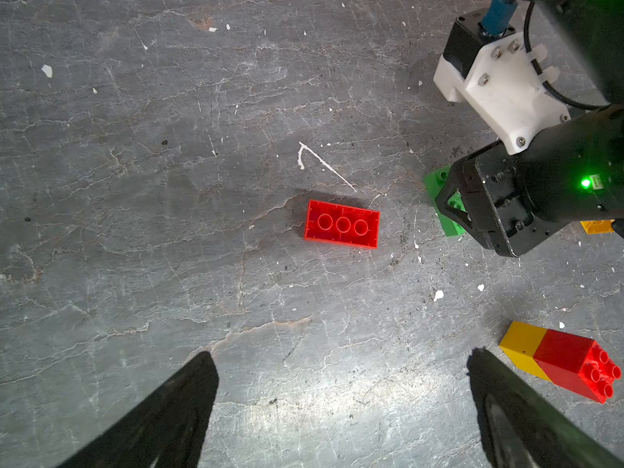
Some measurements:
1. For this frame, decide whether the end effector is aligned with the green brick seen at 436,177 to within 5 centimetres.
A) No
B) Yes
A) No
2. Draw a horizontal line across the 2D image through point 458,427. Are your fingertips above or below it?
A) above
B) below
A) above
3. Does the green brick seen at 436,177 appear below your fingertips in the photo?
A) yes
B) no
B) no
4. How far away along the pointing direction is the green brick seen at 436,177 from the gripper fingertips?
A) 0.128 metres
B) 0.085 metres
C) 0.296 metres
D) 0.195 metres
D) 0.195 metres
